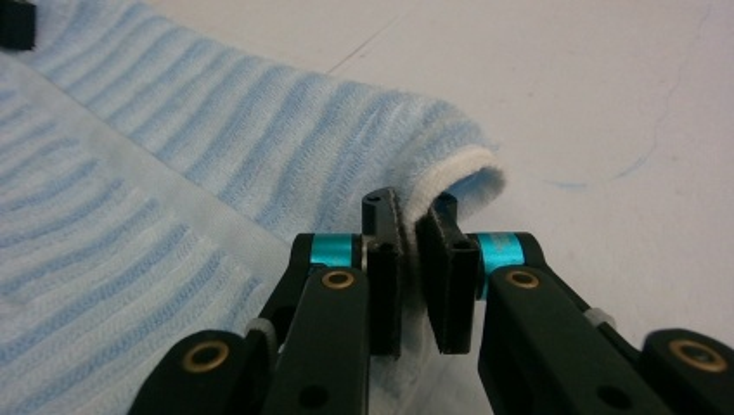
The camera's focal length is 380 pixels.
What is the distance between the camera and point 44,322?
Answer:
approximately 3.9 inches
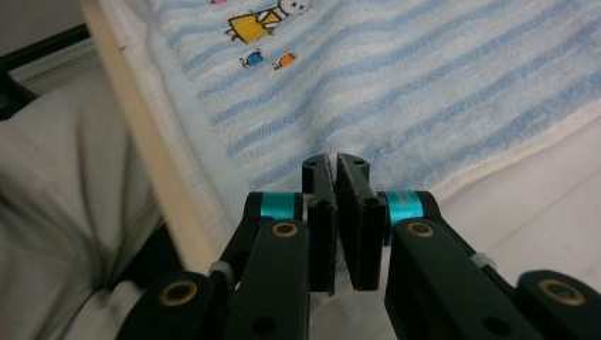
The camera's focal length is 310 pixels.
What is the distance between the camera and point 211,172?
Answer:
approximately 5.6 inches
